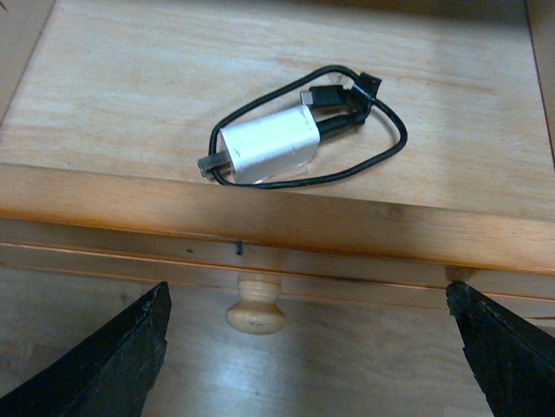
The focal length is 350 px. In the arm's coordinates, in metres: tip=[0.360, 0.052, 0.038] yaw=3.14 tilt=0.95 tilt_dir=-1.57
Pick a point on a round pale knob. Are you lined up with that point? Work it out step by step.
Round pale knob: at (256, 315)
Going straight down, the gripper lands at: (305, 290)
Error right in the picture ≈ -0.016 m
Error up in the picture ≈ -0.003 m
Picture right, in the arm's axes = (cos(yaw), sin(yaw)) = (cos(3.14), sin(3.14)) = (-1.000, 0.002)
Picture up, in the arm's axes = (-sin(yaw), cos(yaw)) = (-0.002, -1.000)
Move = error right × picture right + error up × picture up = -0.016 × (-1.000, 0.002) + (-0.003) × (-0.002, -1.000) = (0.016, 0.003) m
Goal = tip + move = (0.360, 0.052) + (0.016, 0.003) = (0.376, 0.055) m
Length of the move = √(0.016² + 0.003²) = 0.016 m
Lined up (within 0.02 m)? 0.016 < 0.02, so yes
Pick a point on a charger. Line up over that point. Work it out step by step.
Charger: at (264, 150)
Going straight down, the gripper lands at: (305, 290)
Error right in the picture ≈ -0.015 m
Error up in the picture ≈ 0.075 m
Picture right, in the arm's axes = (cos(yaw), sin(yaw)) = (cos(3.14), sin(3.14)) = (-1.000, 0.002)
Picture up, in the arm's axes = (-sin(yaw), cos(yaw)) = (-0.002, -1.000)
Move = error right × picture right + error up × picture up = -0.015 × (-1.000, 0.002) + 0.075 × (-0.002, -1.000) = (0.015, -0.075) m
Goal = tip + move = (0.360, 0.052) + (0.015, -0.075) = (0.375, -0.023) m
Length of the move = √(0.015² + (-0.075)²) = 0.076 m
Lined up to begin with (within 0.02 m)? 0.076 ≥ 0.02, so no
